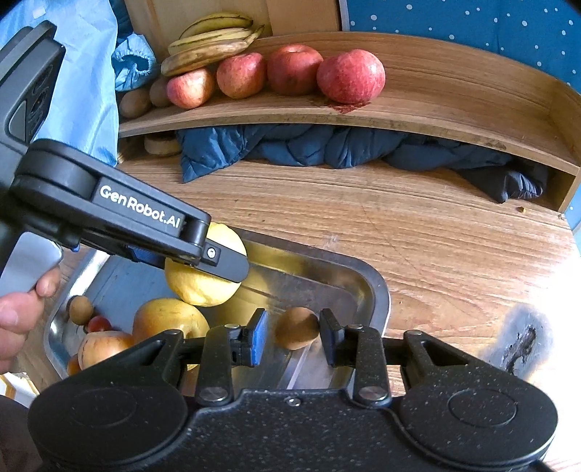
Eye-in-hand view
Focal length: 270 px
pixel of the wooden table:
(435, 236)
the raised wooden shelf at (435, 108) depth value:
22.3 cm
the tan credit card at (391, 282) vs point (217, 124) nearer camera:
no tan credit card in view
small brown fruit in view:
yes
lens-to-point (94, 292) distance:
22.3 cm
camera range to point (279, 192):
27.2 cm
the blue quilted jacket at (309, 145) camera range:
27.9 cm
